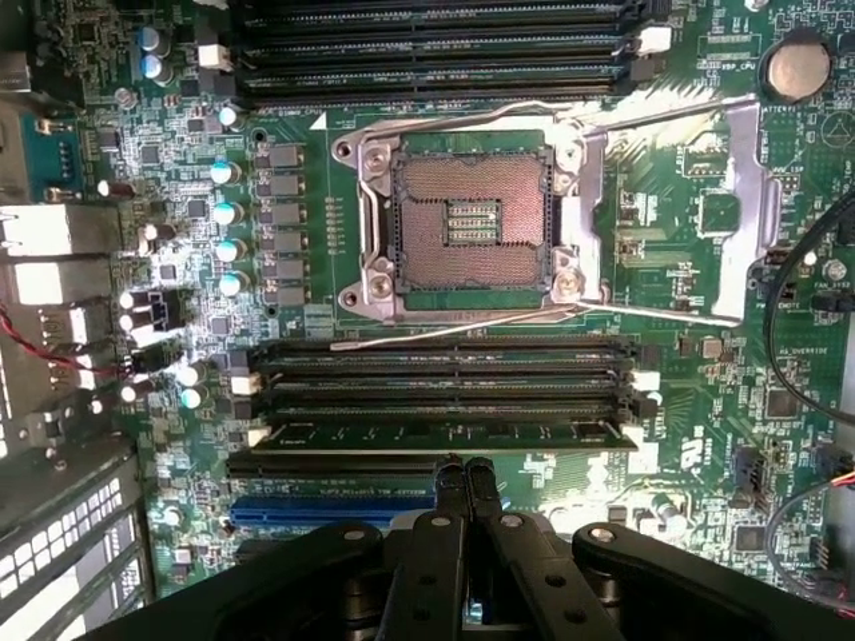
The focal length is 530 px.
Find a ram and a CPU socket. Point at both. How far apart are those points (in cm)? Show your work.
Ram: pixel (441, 430), depth ≈ 19.8 cm
CPU socket: pixel (469, 222), depth ≈ 19.5 cm
Gap in the image plane ≈ 7.8 cm
Depth gap = 19.8 - 19.5 = 0.3 cm
Distance = √(gap in the image plane² + depth gap²) = √(7.8² + 0.3²) = 7.8 cm
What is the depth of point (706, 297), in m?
0.197
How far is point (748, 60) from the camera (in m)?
0.182
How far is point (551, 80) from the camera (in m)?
0.183
